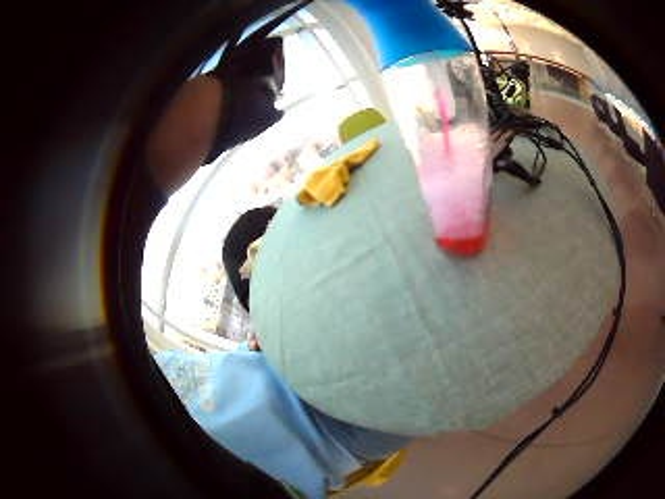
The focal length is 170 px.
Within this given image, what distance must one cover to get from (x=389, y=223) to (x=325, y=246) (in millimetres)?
118

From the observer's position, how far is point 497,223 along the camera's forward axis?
15.0cm

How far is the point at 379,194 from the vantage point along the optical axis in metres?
0.258

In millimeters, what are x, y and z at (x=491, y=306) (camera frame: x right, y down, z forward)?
(84, 46, 120)

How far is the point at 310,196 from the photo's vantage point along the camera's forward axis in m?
0.361

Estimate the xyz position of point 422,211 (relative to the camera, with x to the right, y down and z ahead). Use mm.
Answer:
(40, -49, 202)

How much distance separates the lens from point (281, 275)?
301 millimetres

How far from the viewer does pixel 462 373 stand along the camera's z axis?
0.105 m

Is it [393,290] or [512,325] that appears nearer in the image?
[512,325]

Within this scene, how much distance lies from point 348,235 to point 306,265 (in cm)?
9.5

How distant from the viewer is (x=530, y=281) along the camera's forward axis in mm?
111

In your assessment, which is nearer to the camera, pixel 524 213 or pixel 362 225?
pixel 524 213

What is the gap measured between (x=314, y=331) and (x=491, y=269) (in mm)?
212

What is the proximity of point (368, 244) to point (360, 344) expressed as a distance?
4.75 inches

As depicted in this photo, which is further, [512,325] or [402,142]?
[402,142]

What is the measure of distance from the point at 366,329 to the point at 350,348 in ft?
0.094

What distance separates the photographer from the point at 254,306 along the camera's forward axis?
32.3 cm

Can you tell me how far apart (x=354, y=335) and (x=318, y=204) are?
29.4cm

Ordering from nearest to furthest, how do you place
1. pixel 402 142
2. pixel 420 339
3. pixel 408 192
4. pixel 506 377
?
pixel 506 377 → pixel 420 339 → pixel 408 192 → pixel 402 142

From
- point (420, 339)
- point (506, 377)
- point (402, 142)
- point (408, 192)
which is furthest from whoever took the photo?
point (402, 142)

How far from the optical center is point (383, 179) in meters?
0.270

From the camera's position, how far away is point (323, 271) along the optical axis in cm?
23.7

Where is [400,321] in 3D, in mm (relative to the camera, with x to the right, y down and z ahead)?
(10, 65, 152)
